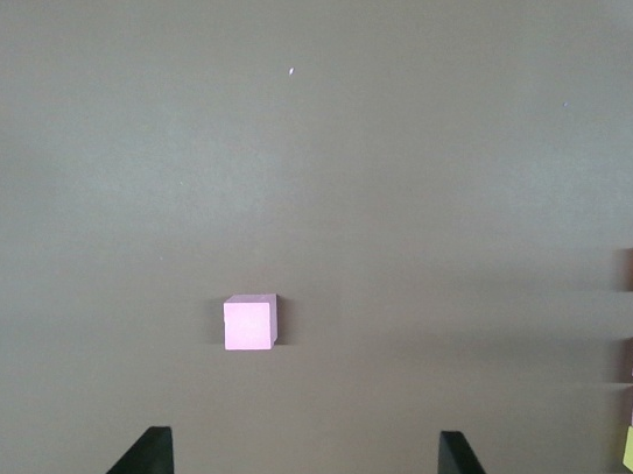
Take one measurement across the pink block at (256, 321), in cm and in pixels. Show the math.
Real span ≈ 6.5 cm
Endpoints: (225, 323), (276, 321)
Span in the image = √((276 - 225)² + (323 - 321)²) = 51 px
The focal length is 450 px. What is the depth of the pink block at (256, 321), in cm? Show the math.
Depth = focal length · real span / span in the image = 450 · 6.5 / 51 = 57.4 cm
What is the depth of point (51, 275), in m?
0.632
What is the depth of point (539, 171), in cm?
60.2
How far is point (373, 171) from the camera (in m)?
0.605
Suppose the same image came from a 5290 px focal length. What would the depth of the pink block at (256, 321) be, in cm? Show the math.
Depth = focal length · real span / span in the image = 5290 · 6.5 / 51 = 674.2 cm
